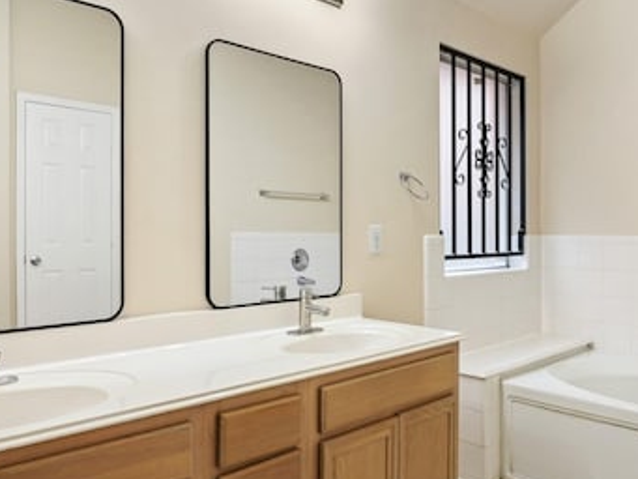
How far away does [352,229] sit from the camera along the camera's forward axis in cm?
243

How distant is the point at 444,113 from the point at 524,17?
31.6 inches

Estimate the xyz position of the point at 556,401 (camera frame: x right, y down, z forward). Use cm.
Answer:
(105, 71, 248)

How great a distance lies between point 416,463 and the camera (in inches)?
74.7

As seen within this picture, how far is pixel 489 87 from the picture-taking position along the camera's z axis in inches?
128

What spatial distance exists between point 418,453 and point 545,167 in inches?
88.6

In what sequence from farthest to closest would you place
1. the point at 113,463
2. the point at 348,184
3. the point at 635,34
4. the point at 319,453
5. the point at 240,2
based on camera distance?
the point at 635,34
the point at 348,184
the point at 240,2
the point at 319,453
the point at 113,463

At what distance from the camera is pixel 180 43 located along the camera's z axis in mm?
1895

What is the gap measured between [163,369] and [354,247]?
1066mm

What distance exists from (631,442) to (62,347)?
2.12 meters

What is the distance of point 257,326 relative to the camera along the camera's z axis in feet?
6.84

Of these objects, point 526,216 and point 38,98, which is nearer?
point 38,98

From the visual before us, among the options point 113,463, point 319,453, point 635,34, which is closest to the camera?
point 113,463

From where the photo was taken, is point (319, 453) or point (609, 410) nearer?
point (319, 453)

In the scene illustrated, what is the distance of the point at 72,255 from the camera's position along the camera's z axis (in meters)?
1.68

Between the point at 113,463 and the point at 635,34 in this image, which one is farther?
the point at 635,34

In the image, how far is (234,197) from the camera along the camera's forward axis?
80.4 inches

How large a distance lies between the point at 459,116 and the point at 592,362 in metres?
1.52

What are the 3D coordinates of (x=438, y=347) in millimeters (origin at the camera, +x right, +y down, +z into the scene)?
(419, 371, 1979)

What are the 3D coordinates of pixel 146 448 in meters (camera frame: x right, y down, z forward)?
(-0.36, 0.44, 1.27)

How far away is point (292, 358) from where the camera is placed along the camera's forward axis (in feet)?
5.56

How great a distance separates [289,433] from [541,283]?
248cm

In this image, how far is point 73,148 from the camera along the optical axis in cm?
168
